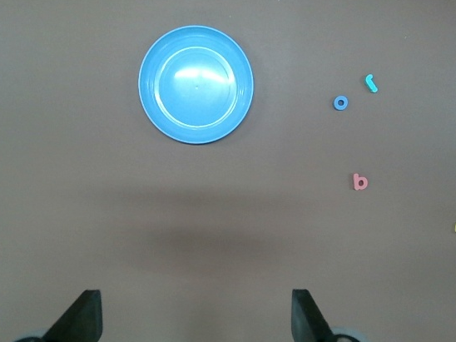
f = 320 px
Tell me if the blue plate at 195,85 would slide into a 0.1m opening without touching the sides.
no

